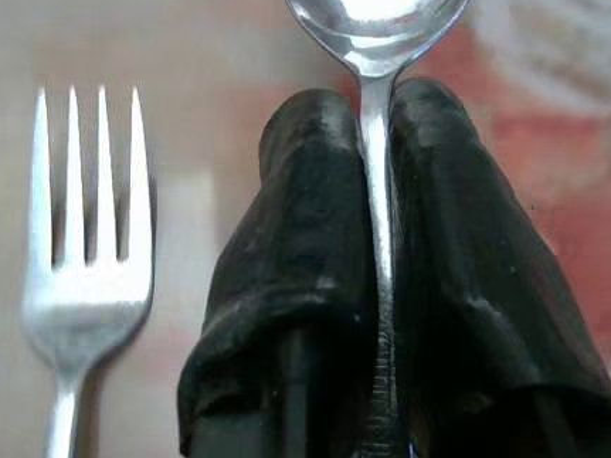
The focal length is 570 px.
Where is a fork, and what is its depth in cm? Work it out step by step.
Location: (84, 306)
Endpoints: (23, 303), (147, 311)
Apparent size = sqrt((147 - 23)^2 + (311 - 303)^2) = 124 px
Actual size ≈ 2.1 cm
Distance from the camera = focal length * actual size / apparent size = 570 * 2.1 / 124 = 9.7 cm
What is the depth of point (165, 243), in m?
0.12
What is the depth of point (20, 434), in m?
0.09
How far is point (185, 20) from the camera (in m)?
0.16
